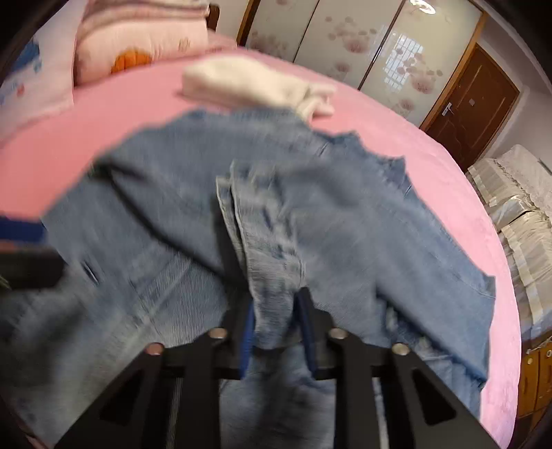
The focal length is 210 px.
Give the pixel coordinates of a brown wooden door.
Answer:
(473, 104)

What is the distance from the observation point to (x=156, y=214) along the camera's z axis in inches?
6.12

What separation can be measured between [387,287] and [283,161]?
0.552ft

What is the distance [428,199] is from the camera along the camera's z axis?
0.35 m

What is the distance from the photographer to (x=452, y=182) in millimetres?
554

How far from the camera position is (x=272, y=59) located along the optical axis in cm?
100.9

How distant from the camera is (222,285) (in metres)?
0.15

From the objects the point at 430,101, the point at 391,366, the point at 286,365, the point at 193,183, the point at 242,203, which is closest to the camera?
the point at 391,366

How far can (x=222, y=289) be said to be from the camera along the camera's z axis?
0.14m

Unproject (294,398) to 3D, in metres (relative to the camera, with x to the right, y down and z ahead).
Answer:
(0.010, 0.104, 0.109)

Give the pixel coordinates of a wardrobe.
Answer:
[362,45]

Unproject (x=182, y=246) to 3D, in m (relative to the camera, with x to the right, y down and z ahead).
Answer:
(-0.072, 0.007, 0.149)

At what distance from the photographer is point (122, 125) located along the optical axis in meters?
0.22

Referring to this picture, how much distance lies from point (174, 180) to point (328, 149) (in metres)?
0.20

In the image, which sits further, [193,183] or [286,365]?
[193,183]

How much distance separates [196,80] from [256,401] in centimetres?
45.9

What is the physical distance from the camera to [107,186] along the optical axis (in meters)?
0.15

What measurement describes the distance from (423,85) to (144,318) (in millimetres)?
2291

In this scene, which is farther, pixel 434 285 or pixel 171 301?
pixel 434 285
